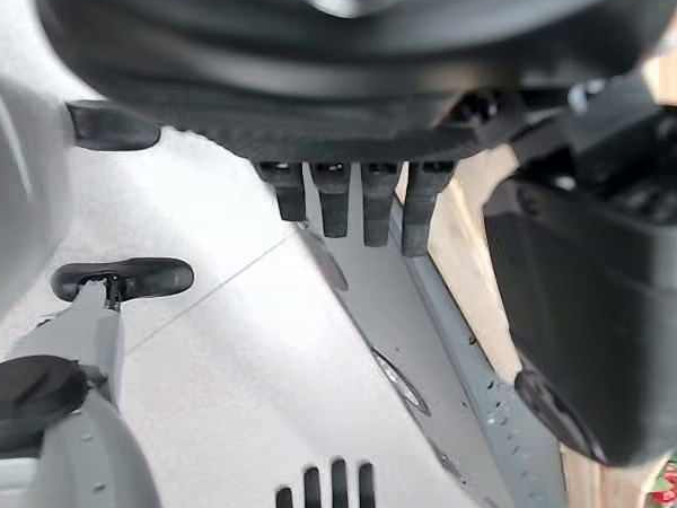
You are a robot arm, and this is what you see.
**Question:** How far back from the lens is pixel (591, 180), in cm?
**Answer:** 6.2 cm

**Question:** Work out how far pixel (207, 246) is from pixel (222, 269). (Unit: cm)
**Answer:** 4.9 cm

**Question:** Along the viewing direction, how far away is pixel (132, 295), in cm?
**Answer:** 55.3 cm

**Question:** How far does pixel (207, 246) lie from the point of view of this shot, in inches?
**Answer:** 23.9 in

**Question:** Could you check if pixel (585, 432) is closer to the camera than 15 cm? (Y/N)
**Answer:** Y

